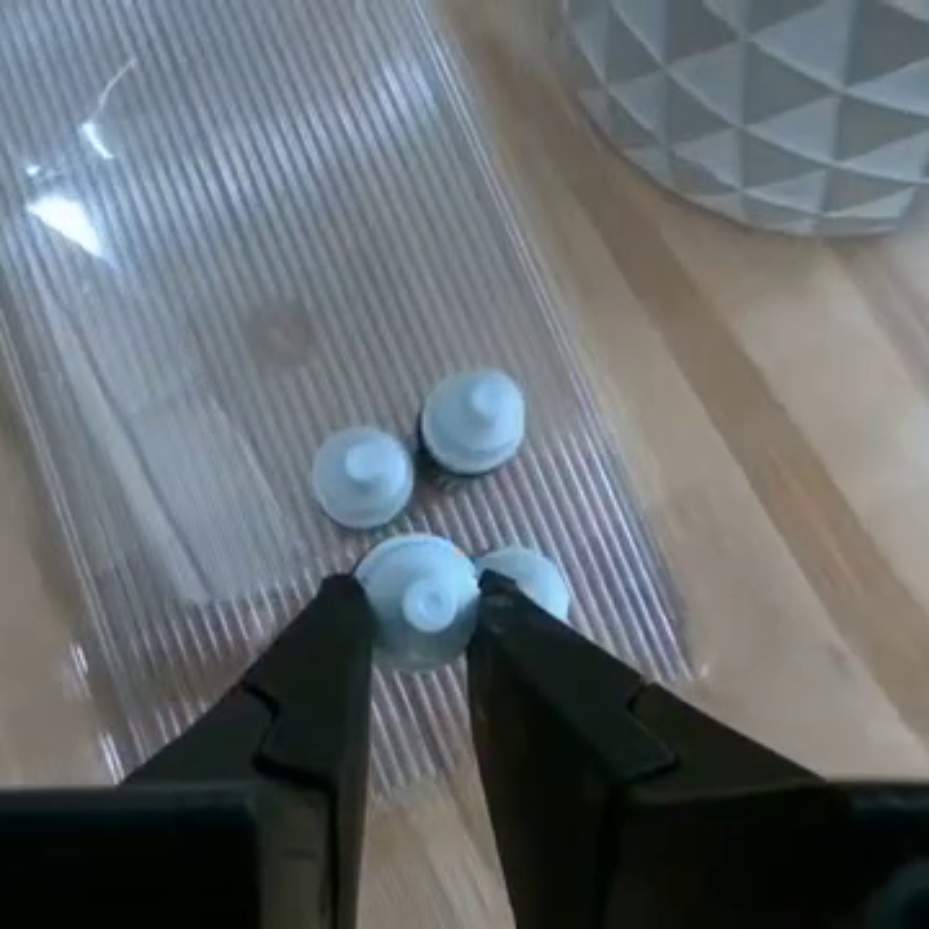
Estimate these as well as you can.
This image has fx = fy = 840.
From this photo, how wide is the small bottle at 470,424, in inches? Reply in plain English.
The estimated width of the small bottle at 470,424 is 0.8 inches.

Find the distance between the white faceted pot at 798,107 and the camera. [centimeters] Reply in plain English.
The white faceted pot at 798,107 appears at a camera distance of 14.1 centimeters.

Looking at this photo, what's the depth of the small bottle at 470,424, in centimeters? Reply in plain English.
The small bottle at 470,424 appears at a camera distance of 16.7 centimeters.

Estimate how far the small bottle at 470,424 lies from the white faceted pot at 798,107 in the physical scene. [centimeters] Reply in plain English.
Going straight from the white faceted pot at 798,107 to the small bottle at 470,424 covers 7.8 centimeters.

